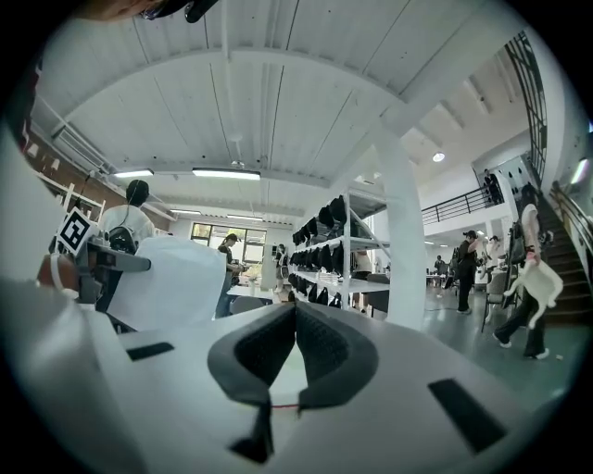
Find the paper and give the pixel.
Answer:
(171, 282)

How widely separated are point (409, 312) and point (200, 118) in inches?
120.31

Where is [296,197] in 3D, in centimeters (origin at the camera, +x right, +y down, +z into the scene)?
(-0.1, -95.8, 356.5)

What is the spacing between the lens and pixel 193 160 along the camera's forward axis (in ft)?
6.84

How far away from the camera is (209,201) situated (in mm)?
3810

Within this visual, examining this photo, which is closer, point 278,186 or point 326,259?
point 326,259

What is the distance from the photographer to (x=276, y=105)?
1.23 meters

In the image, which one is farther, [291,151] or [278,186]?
[278,186]

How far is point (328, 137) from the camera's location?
1.67m

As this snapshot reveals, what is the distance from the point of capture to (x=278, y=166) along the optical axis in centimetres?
236.6

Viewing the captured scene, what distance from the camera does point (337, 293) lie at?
3.399ft

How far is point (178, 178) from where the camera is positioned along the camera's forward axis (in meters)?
2.58

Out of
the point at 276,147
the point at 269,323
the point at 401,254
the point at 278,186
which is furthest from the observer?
the point at 278,186

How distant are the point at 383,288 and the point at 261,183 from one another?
2.93 metres

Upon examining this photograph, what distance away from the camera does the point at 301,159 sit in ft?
7.12

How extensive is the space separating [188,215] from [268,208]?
3056 mm

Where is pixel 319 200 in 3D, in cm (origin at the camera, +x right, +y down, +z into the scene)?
(53.1, -81.6, 327.2)

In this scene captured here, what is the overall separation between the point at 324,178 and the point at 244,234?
340.2 centimetres
